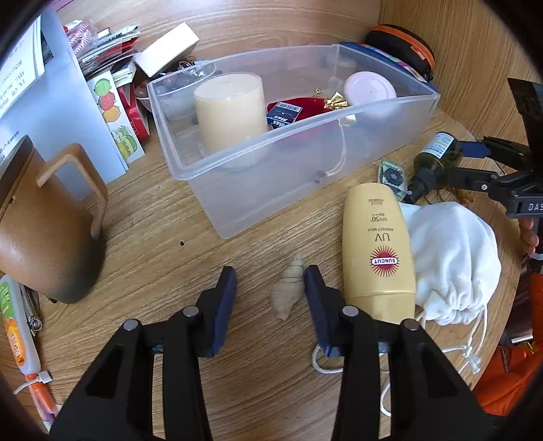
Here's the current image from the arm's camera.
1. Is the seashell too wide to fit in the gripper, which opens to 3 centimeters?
No.
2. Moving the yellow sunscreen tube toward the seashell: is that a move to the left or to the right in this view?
left
